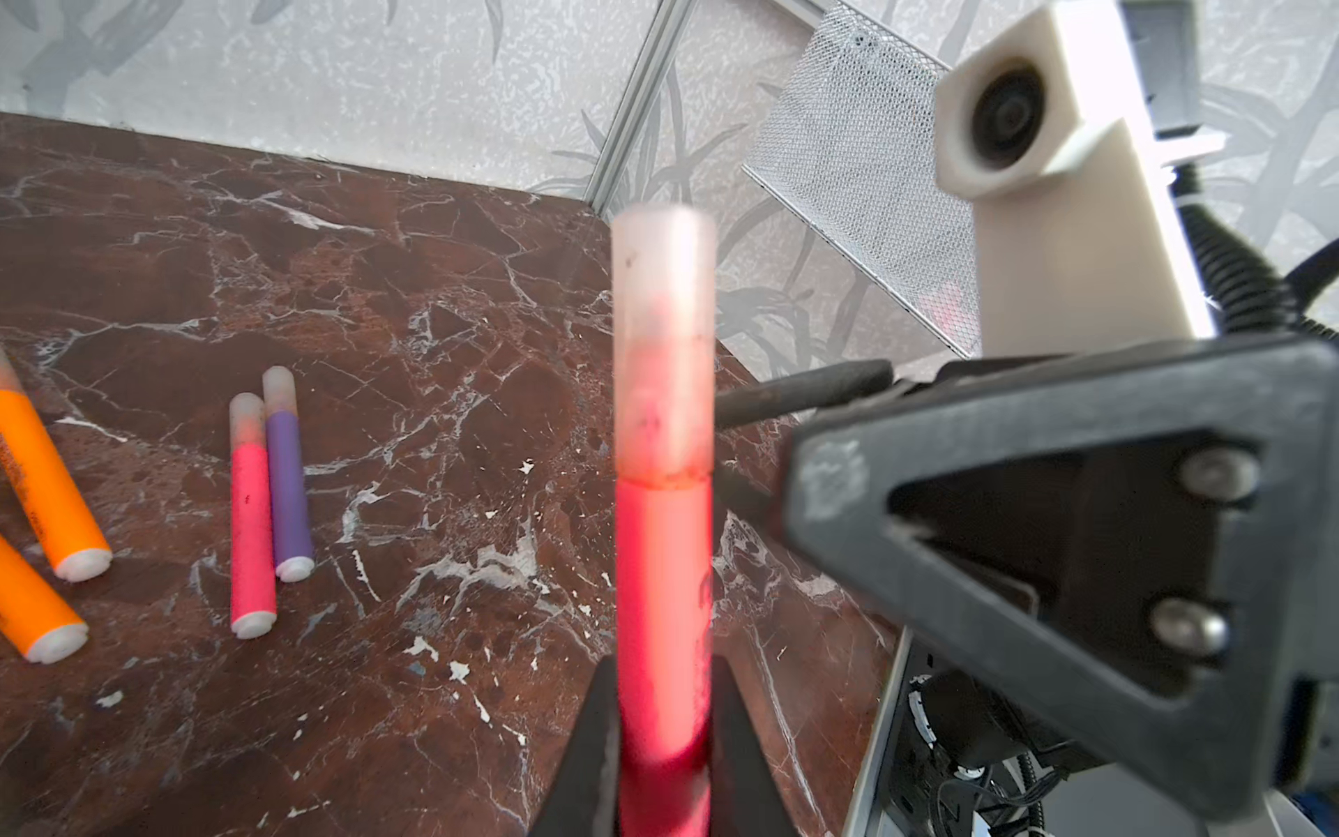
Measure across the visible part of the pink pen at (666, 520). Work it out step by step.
Actual size ≈ 1.4 cm
Edge pixels: (616, 520), (710, 520)
Apparent size = 710 - 616 = 94 px
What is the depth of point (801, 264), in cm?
68.4
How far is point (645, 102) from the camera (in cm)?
74.9
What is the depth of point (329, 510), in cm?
26.8
